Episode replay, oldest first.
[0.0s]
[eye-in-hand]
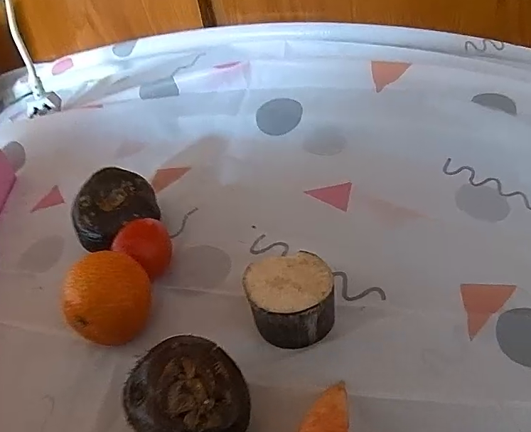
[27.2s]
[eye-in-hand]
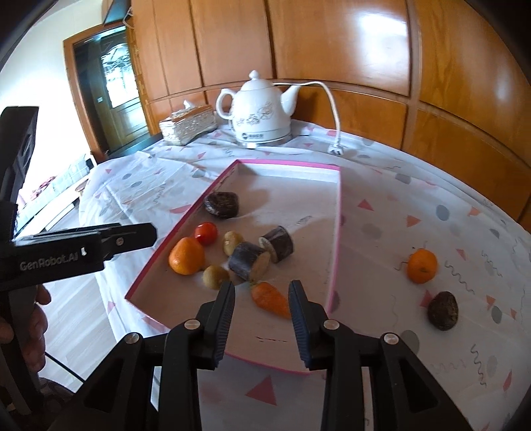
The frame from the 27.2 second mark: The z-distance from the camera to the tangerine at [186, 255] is 19.6 cm.
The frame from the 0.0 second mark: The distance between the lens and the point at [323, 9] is 37.1 cm.
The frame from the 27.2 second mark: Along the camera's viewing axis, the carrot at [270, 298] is 16.9 cm out.
